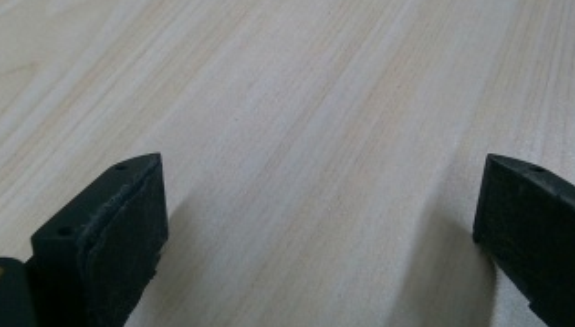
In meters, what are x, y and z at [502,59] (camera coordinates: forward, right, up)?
(0.133, 0.073, 0.035)

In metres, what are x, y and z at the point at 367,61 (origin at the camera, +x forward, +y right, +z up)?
(0.132, 0.027, 0.034)

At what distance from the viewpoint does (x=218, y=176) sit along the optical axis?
114 mm

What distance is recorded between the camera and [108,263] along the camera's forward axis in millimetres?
68

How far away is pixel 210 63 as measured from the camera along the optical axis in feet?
0.43

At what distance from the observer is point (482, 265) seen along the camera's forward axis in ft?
0.34

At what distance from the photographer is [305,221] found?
108mm

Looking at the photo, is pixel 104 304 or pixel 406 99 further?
pixel 406 99

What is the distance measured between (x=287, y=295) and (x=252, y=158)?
0.04 meters

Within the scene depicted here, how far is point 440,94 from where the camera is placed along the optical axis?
12.7cm

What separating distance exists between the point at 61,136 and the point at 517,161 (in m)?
0.12

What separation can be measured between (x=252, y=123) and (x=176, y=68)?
1.33 inches

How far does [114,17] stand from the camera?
14.0cm

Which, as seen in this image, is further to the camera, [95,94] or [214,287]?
[95,94]

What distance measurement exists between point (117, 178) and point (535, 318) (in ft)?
0.34

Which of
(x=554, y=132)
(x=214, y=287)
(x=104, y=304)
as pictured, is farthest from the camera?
(x=554, y=132)

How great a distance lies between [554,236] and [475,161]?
48 mm

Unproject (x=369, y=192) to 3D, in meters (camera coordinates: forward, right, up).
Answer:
(0.112, 0.023, -0.008)

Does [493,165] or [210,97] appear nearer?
[493,165]

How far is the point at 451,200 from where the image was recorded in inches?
4.39

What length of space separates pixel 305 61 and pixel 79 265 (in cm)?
9.5

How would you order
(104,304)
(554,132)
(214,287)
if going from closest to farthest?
(104,304), (214,287), (554,132)

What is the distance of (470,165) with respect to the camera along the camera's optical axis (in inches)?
4.58
